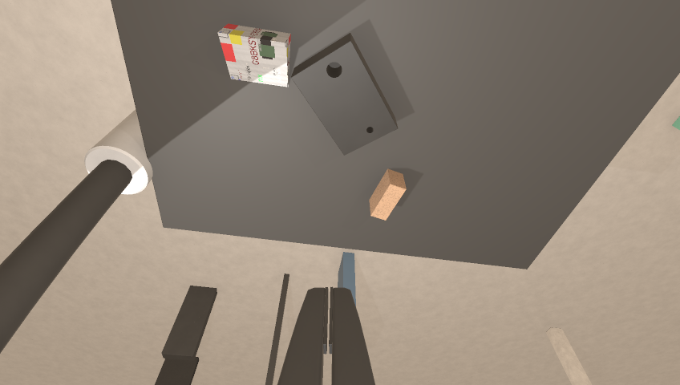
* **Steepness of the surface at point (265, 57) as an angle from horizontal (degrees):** 32
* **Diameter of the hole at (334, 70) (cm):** 1.8
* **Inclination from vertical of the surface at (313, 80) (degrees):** 90
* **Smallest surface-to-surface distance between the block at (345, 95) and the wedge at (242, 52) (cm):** 0.6
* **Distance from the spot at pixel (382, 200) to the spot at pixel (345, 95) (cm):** 17.4
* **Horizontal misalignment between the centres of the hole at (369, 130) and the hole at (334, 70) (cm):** 9.1
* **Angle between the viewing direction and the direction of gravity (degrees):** 38
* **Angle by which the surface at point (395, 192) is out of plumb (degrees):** 90
